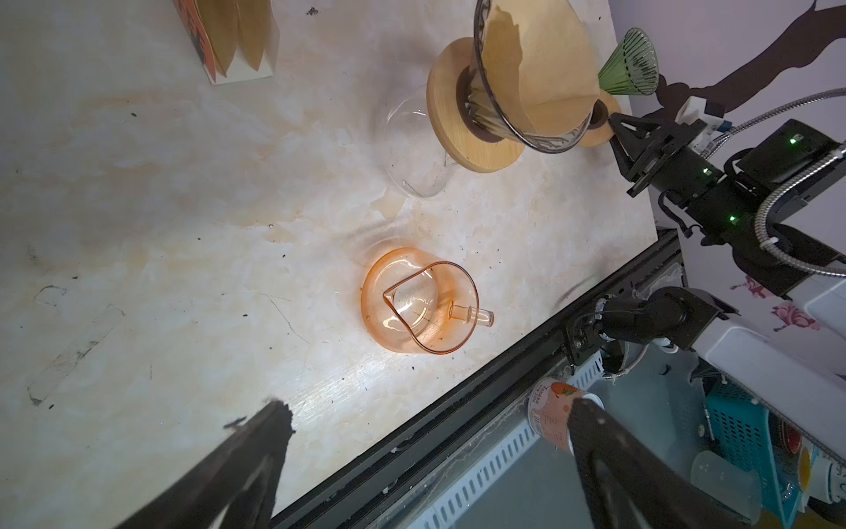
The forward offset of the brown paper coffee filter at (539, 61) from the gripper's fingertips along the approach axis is nineteen centimetres.
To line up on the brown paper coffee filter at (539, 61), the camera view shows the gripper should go up.
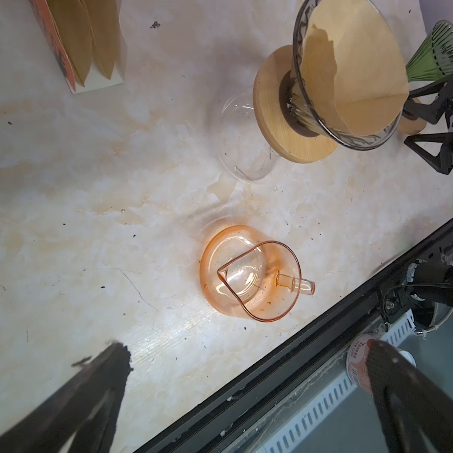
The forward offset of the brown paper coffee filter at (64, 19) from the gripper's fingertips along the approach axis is nineteen centimetres.
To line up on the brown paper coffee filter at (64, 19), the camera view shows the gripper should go up.
